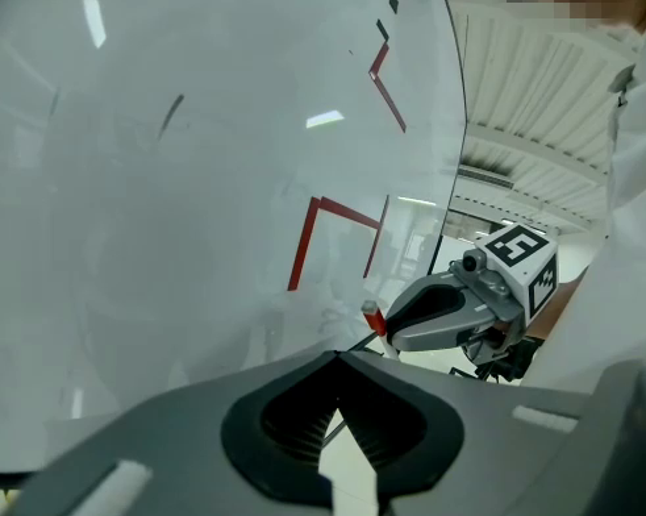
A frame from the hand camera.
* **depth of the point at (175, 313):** 9.8 centimetres
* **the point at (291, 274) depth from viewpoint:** 16.4 centimetres
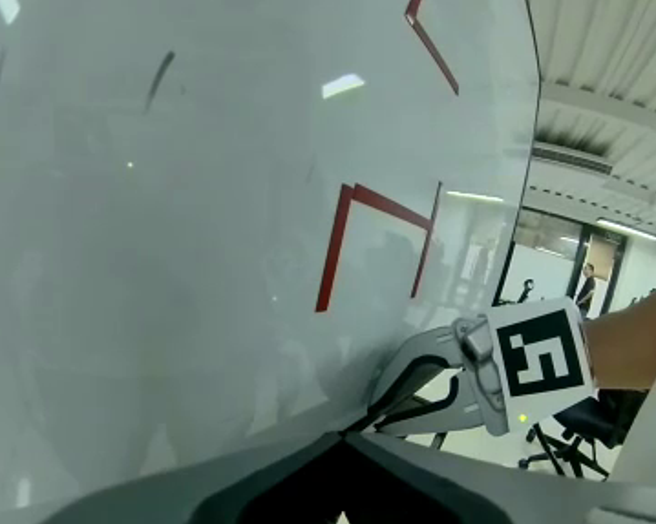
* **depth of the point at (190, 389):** 11.6 centimetres
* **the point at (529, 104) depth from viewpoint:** 57.3 centimetres
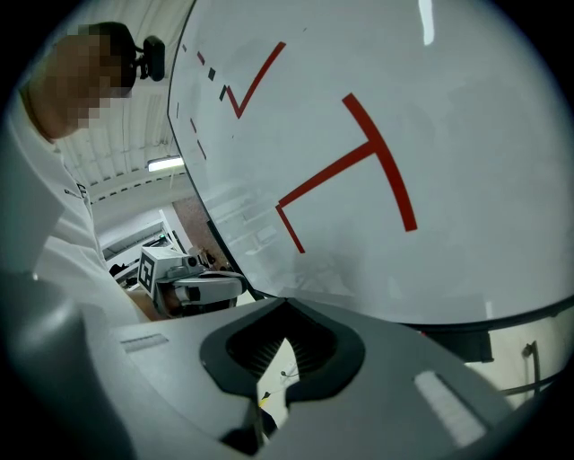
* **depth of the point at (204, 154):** 27.8 centimetres
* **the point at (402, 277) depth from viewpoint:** 11.1 centimetres
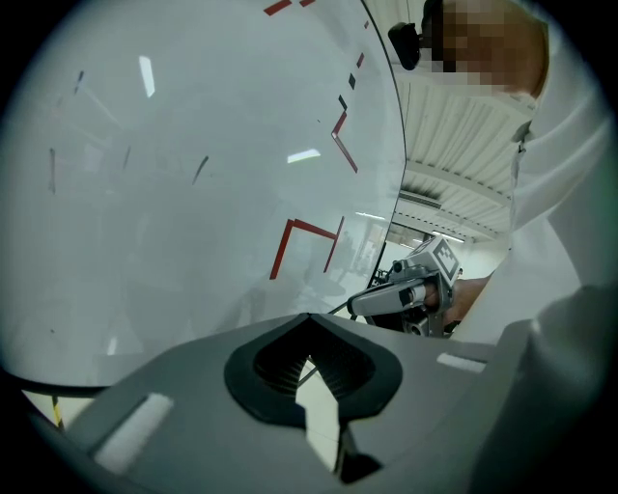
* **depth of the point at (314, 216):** 21.3 centimetres
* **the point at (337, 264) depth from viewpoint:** 34.3 centimetres
